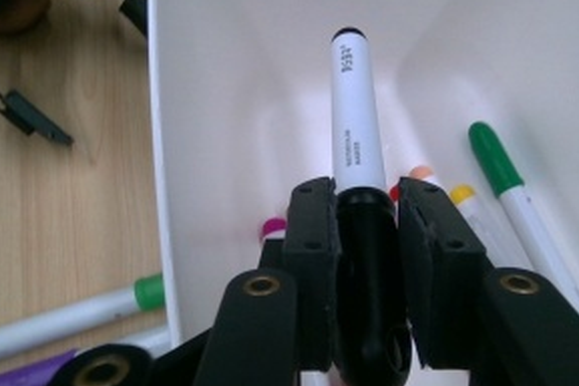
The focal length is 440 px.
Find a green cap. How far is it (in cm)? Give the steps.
Position in the image: (493, 159)
Edge pixels: (474, 122), (509, 188)
Span in pixels = sqrt((509 - 474)**2 + (188 - 122)**2) = 75 px
True span ~ 4.4 cm
Distance = focal length * true span / span in pixels = 440 * 4.4 / 75 = 25.8 cm
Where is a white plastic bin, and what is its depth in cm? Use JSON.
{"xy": [573, 41], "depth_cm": 20.6}
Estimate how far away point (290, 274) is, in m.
0.07
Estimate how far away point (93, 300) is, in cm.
21.5
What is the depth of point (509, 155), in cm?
25.9
